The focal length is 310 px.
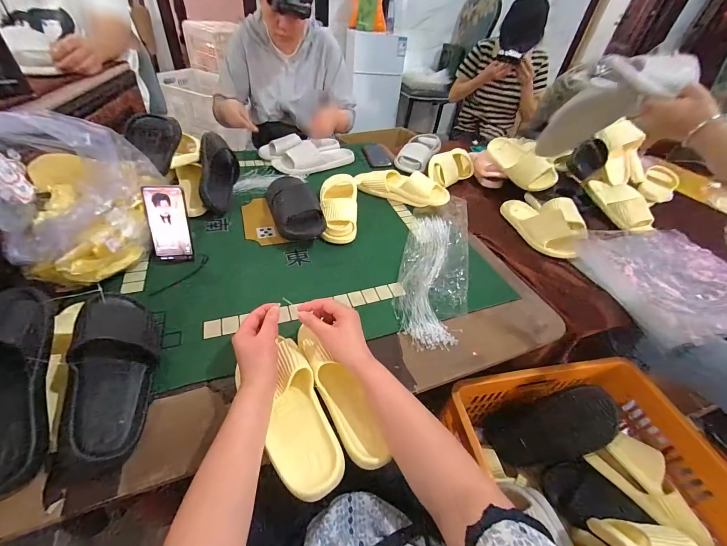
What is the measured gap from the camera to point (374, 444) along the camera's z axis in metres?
0.429

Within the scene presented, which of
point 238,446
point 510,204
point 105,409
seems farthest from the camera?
point 510,204

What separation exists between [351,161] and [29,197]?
857 millimetres

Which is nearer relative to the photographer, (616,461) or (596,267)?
(616,461)

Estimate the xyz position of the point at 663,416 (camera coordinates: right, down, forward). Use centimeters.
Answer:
(65.0, 31.0, 66.6)

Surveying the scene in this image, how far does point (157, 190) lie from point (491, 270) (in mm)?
753

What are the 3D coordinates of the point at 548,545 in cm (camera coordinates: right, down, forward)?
(17.5, 25.8, 29.1)

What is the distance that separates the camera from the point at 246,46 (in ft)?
3.870

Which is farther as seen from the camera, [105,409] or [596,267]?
[596,267]

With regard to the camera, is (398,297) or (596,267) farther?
(596,267)

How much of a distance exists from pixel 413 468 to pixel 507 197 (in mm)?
967

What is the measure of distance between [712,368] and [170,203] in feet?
3.838

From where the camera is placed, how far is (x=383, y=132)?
1.865m

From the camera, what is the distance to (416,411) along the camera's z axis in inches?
16.29

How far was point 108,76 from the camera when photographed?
2.619ft

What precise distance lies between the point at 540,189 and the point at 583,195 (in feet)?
0.754

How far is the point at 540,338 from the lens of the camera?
60.4 centimetres

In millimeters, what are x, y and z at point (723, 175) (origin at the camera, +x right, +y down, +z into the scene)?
(804, -219, 688)

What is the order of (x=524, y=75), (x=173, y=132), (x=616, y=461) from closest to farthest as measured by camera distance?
1. (x=616, y=461)
2. (x=173, y=132)
3. (x=524, y=75)

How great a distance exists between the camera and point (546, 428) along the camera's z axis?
2.306 feet

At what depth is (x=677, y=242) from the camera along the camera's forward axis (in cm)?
89.9

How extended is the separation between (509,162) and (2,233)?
123.6cm

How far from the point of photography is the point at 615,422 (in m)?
0.613
